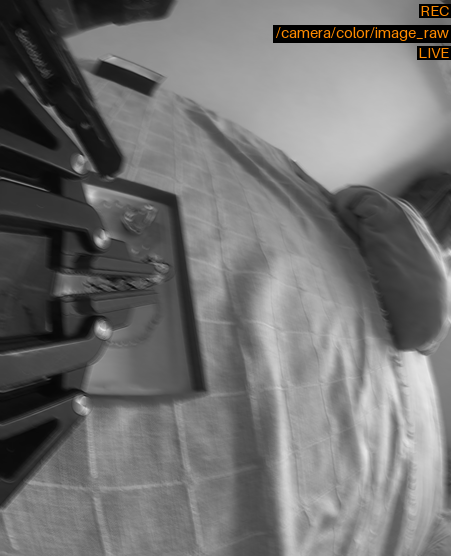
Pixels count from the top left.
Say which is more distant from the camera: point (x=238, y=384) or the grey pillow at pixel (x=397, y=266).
The grey pillow at pixel (x=397, y=266), I'd say.
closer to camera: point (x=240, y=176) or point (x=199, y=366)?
Point (x=199, y=366).
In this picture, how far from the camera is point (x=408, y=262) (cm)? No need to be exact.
Close to 55 cm.
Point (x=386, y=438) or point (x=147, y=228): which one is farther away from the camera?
Point (x=386, y=438) is more distant.
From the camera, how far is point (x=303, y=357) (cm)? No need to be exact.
29 cm from the camera.
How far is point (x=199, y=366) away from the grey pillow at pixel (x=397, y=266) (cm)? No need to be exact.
My estimate is 66 cm.
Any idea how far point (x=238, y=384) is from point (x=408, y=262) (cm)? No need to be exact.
Somewhere around 63 cm.
